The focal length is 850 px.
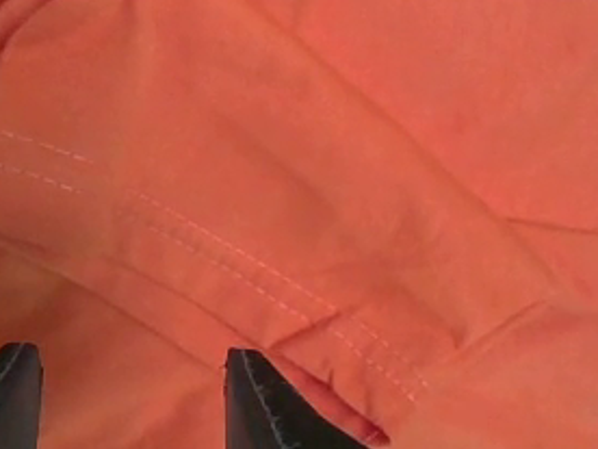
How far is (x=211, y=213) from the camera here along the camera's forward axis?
20.1 cm

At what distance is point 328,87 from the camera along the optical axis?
202 millimetres

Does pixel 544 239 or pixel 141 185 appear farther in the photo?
pixel 544 239

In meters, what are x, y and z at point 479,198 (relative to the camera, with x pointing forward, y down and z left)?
(0.254, -0.007, -0.050)

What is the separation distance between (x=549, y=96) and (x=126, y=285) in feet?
0.43

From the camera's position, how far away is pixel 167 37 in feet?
0.60

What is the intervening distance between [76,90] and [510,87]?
0.408 feet

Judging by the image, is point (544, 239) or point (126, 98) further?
point (544, 239)

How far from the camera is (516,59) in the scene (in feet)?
0.80

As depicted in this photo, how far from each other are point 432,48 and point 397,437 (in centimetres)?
11.2

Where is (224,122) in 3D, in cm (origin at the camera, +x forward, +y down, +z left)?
(19.5, -2.3, 1.7)

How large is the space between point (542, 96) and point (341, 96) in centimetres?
7.4

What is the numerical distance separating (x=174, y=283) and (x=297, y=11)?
0.231 ft

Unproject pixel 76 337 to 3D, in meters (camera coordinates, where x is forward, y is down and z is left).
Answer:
(0.199, 0.027, 0.053)

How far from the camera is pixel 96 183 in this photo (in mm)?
183

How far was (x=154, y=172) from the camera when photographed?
0.626 ft

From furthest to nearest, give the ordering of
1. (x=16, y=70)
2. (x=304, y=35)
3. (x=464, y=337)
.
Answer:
(x=464, y=337) → (x=304, y=35) → (x=16, y=70)

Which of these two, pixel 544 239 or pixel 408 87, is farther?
pixel 544 239

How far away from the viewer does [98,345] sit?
201mm

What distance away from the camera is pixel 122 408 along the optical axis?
20.7 centimetres

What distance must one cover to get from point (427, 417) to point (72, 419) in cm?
11.3

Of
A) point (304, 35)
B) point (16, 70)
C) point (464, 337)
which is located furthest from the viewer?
point (464, 337)

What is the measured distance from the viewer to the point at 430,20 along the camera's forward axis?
226mm
